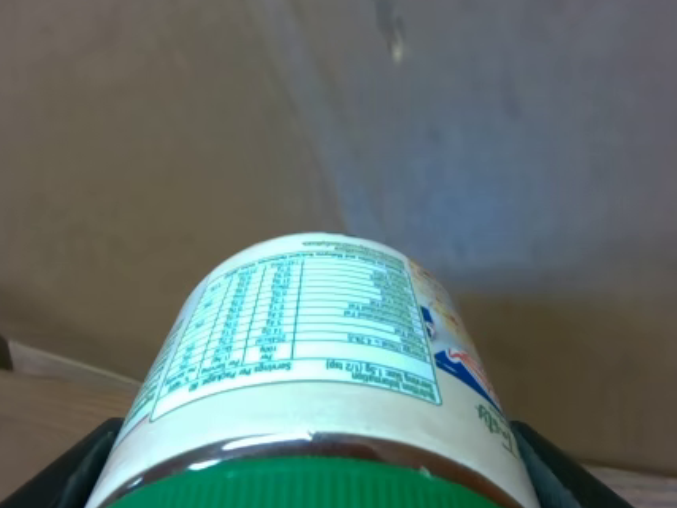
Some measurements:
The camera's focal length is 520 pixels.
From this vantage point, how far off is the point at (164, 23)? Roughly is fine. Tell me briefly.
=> Roughly 189 millimeters.
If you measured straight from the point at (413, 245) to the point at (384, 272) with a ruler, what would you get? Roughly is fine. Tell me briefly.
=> About 118 millimeters apart.
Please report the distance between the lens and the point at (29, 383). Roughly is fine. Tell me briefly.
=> Estimated at 517 millimeters.
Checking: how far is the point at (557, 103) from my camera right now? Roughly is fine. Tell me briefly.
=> 152 millimeters from the camera.
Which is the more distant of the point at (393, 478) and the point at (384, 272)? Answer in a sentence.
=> The more distant is the point at (384, 272).
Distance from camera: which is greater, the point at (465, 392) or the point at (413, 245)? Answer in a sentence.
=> The point at (413, 245) is further away.
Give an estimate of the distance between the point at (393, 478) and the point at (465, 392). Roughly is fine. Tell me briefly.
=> Around 24 millimeters, point to point.
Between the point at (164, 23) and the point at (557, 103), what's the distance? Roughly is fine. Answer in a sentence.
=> I'd say 140 millimeters.
